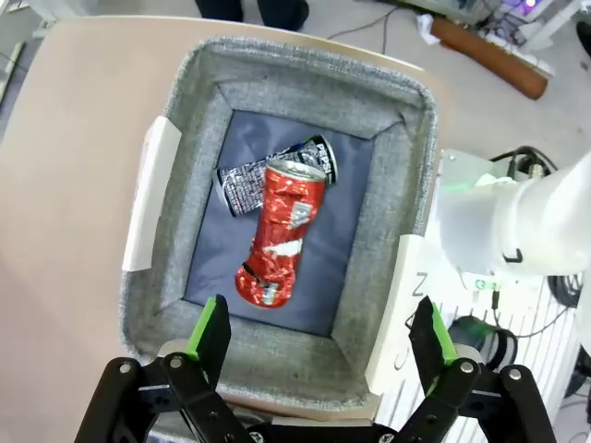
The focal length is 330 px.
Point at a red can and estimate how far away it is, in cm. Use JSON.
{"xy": [294, 185], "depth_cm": 26.5}
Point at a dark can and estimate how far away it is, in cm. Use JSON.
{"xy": [238, 185], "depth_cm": 31.1}
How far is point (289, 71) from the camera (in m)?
0.285
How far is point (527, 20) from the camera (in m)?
1.034
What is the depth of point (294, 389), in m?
0.263
